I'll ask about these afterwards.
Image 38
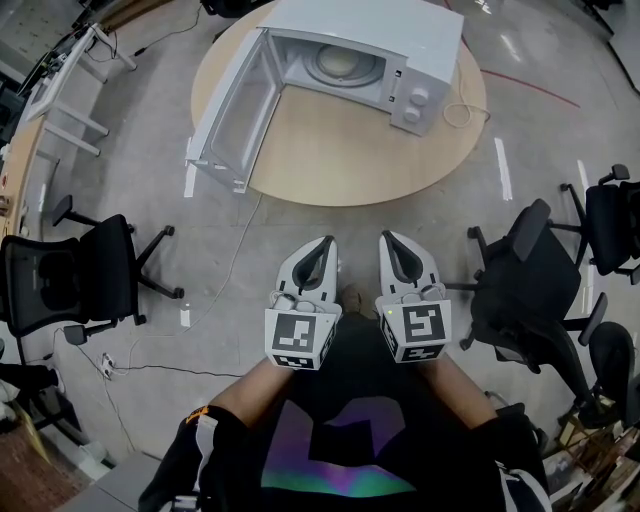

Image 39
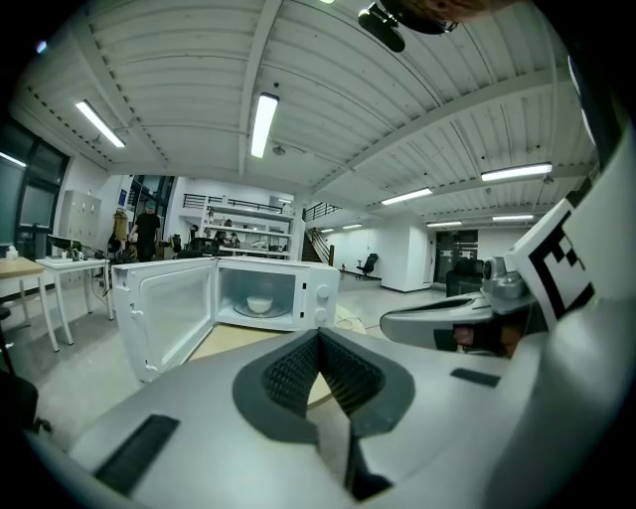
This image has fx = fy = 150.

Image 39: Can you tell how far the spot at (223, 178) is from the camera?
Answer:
2.96 meters
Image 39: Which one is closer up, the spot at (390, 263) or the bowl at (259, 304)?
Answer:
The bowl at (259, 304)
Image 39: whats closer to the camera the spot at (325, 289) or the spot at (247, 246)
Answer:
The spot at (325, 289)
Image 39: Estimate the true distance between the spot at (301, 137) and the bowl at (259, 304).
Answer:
2.58 meters
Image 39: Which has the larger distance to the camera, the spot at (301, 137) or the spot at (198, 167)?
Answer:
The spot at (198, 167)
